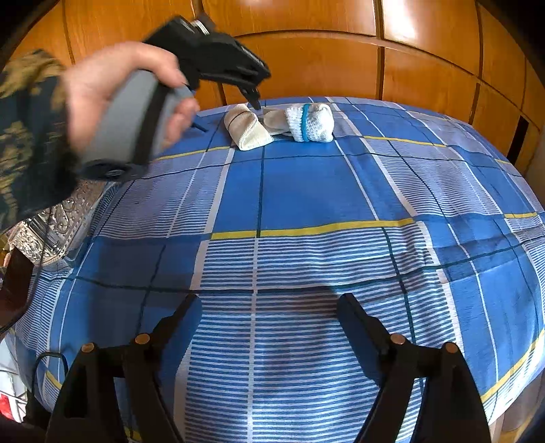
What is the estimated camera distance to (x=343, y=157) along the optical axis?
0.211 meters

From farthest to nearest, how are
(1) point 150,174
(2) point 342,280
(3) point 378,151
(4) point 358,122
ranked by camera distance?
(4) point 358,122 → (1) point 150,174 → (3) point 378,151 → (2) point 342,280

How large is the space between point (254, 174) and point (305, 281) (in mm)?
127

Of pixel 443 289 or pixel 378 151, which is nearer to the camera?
pixel 443 289

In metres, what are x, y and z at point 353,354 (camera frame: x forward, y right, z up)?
(0.092, 0.045, -0.062)

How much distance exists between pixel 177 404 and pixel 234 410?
0.034m

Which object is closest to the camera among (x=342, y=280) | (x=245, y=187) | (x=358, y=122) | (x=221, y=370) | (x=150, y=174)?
(x=221, y=370)

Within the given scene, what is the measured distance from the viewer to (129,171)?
0.312 ft

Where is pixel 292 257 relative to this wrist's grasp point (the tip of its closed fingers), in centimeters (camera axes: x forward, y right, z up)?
(0.8, 1.5, 2.4)

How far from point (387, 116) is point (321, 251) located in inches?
13.06

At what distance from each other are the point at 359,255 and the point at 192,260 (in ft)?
0.384

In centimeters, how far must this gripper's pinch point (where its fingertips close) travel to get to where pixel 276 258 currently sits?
2.5

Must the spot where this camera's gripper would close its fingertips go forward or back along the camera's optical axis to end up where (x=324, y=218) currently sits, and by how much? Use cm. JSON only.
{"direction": "forward", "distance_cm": 2.7}

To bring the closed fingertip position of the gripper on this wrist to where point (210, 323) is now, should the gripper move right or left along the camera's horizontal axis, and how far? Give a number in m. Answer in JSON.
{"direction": "left", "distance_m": 0.035}

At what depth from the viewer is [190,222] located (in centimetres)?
17.1

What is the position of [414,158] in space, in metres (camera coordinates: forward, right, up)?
(0.203, 0.184, 0.100)

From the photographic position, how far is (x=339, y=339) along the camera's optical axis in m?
0.099

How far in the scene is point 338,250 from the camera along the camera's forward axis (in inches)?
5.36

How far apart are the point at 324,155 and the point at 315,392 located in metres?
0.221

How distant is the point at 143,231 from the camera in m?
0.170

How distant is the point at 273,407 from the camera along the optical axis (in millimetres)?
80

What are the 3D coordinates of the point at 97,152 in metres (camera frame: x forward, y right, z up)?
(0.069, -0.082, 0.041)

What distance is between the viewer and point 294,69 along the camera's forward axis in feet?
1.131

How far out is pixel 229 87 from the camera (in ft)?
1.246

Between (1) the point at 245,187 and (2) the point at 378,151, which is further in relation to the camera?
(2) the point at 378,151

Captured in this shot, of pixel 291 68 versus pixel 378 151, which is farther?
pixel 291 68

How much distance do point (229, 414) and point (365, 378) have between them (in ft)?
0.241
